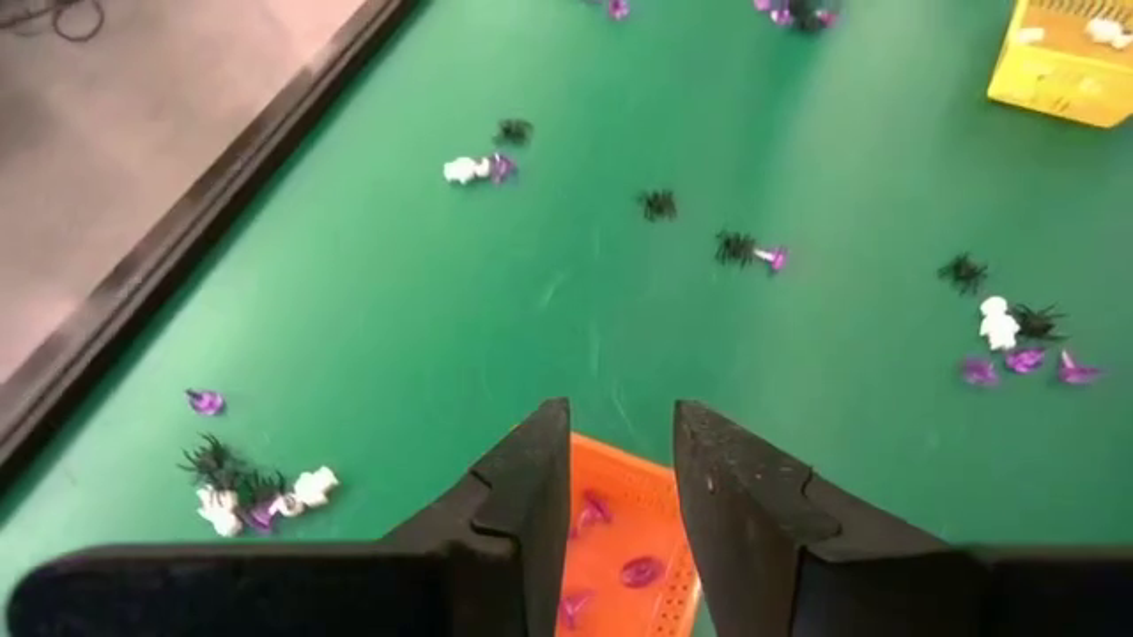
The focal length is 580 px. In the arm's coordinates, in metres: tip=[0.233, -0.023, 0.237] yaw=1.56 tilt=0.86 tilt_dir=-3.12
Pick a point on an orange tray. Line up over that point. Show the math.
Orange tray: at (624, 611)
Going straight down, the gripper lands at: (605, 568)
Offset right in the image ≈ 0.009 m
Offset up in the image ≈ -0.022 m
Image right, in the arm's axes = (cos(yaw), sin(yaw)) = (cos(1.56), sin(1.56)) = (0.011, 1.000)
Image up, in the arm's axes = (-sin(yaw), cos(yaw)) = (-1.000, 0.011)
Move = offset right × image right + offset up × image up = 0.009 × (0.011, 1.000) + (-0.022) × (-1.000, 0.011) = (0.022, 0.009) m
Goal = tip + move = (0.233, -0.023) + (0.022, 0.009) = (0.255, -0.014) m
Length of the move = √(0.022² + 0.009²) = 0.024 m
Lined up before the move (within 0.02 m)? 0.024 ≥ 0.02, so no
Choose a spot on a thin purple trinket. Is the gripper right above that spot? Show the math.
Thin purple trinket: at (206, 400)
Going straight down, the gripper lands at: (605, 568)
Offset right in the image ≈ -0.271 m
Offset up in the image ≈ 0.106 m
Image right, in the arm's axes = (cos(yaw), sin(yaw)) = (cos(1.56), sin(1.56)) = (0.011, 1.000)
Image up, in the arm's axes = (-sin(yaw), cos(yaw)) = (-1.000, 0.011)
Move = offset right × image right + offset up × image up = -0.271 × (0.011, 1.000) + 0.106 × (-1.000, 0.011) = (-0.109, -0.270) m
Goal = tip + move = (0.233, -0.023) + (-0.109, -0.270) = (0.124, -0.293) m
Length of the move = √((-0.109)² + (-0.270)²) = 0.291 m
Lined up (within 0.02 m)? 0.291 ≥ 0.02, so no
